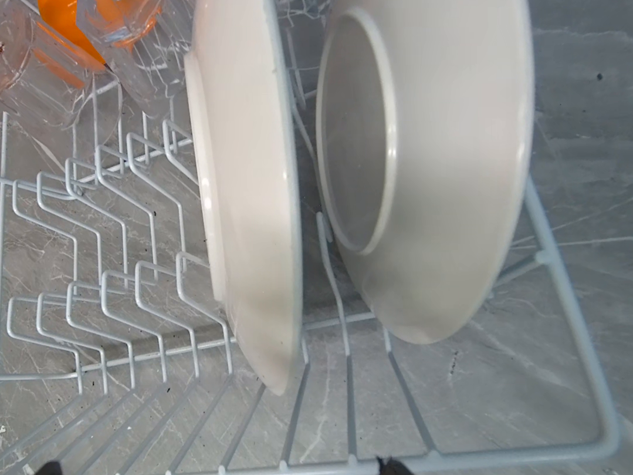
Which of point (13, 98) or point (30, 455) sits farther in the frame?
point (30, 455)

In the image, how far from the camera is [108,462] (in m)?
0.268

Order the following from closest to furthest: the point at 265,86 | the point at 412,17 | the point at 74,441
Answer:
the point at 265,86 < the point at 412,17 < the point at 74,441

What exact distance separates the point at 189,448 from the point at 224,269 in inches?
7.18

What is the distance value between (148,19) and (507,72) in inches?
7.60

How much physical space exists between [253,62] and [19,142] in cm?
39.2

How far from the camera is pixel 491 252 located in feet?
0.412

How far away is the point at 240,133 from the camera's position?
116mm

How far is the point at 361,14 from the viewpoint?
0.521 feet

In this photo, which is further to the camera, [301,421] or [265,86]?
[301,421]

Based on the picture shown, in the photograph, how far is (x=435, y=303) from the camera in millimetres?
150

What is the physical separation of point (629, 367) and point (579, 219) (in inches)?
2.94

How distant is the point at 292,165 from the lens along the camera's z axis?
10.7 cm

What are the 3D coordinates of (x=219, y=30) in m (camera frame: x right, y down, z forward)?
(-0.031, -0.061, 0.123)

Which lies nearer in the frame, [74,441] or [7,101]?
[7,101]

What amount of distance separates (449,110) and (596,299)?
17.8cm

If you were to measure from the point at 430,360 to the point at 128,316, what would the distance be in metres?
0.221

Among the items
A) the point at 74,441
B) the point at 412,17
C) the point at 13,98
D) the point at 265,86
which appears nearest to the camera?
the point at 265,86

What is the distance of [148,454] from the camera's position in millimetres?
265

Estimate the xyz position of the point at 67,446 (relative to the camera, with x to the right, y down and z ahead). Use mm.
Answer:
(-201, 160, 276)

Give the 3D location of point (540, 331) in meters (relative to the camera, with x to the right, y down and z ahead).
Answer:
(0.117, 0.049, 0.251)

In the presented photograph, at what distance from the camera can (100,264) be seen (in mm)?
303

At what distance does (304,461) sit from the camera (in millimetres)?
253
